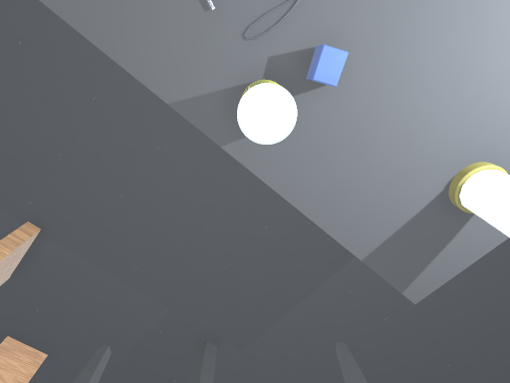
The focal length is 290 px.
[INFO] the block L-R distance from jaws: right 11 cm
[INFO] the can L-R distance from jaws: right 3 cm
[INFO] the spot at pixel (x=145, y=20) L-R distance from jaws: left 13 cm
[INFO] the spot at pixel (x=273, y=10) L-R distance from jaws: right 4 cm
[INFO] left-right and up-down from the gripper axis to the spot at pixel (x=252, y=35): right 1 cm / up 14 cm
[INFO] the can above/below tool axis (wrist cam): up 4 cm
